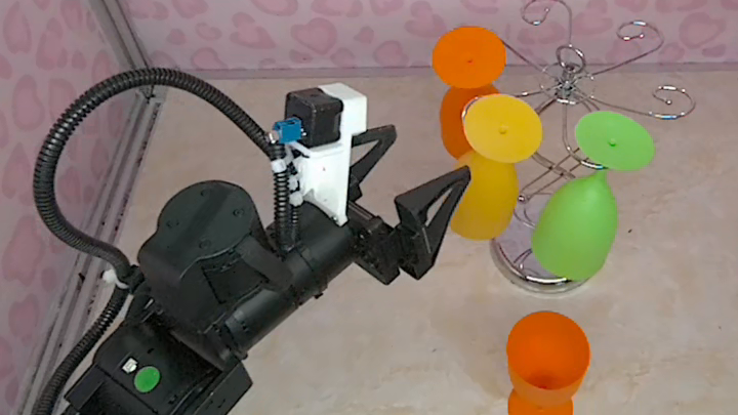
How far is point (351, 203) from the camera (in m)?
0.526
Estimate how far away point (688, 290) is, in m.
0.987
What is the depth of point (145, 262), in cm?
43.2
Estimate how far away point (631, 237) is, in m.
1.032
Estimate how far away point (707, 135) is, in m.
1.142
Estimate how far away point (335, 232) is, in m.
0.534
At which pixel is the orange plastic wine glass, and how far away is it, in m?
(547, 353), 0.768 m
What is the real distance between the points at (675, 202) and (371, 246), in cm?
65.0
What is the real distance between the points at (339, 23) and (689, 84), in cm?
56.3
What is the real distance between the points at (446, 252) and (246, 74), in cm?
48.3
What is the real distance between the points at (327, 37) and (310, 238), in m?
0.729
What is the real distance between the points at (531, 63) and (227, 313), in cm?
42.2
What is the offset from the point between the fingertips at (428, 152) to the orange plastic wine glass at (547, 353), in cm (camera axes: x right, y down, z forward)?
11.0, 20.4, 15.7
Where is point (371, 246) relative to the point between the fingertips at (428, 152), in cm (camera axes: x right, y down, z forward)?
-3.5, 6.3, -8.1
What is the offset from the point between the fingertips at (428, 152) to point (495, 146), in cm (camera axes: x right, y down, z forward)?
5.6, -0.4, 9.8
